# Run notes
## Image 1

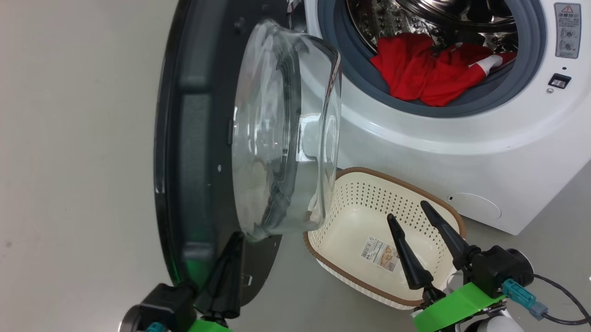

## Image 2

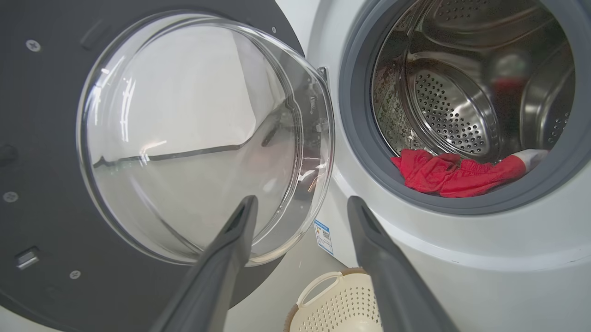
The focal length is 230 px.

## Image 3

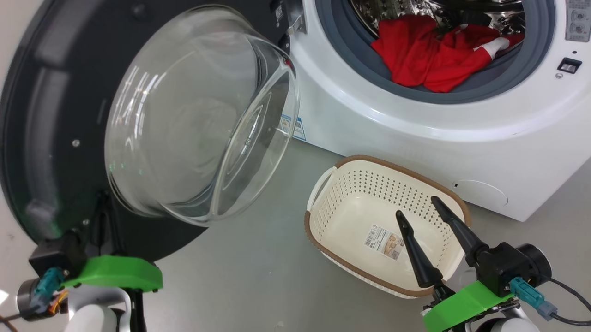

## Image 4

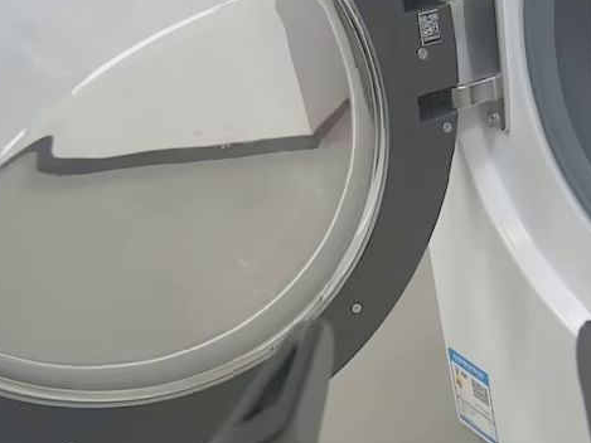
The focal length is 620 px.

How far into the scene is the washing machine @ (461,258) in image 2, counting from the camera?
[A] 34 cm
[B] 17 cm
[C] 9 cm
A
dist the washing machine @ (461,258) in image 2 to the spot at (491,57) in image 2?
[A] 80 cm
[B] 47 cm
B
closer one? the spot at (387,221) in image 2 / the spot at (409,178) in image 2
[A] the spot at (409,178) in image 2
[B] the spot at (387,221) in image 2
A
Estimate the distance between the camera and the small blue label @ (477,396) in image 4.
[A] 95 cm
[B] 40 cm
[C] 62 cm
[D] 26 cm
C
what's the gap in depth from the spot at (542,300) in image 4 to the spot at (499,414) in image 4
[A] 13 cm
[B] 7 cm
A
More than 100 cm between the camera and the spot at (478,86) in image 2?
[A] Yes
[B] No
B
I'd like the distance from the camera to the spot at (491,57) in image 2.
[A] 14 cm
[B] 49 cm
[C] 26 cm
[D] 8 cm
B
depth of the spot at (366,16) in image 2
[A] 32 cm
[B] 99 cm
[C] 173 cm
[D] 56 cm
A
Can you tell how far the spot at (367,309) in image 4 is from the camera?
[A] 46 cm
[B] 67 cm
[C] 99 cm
A
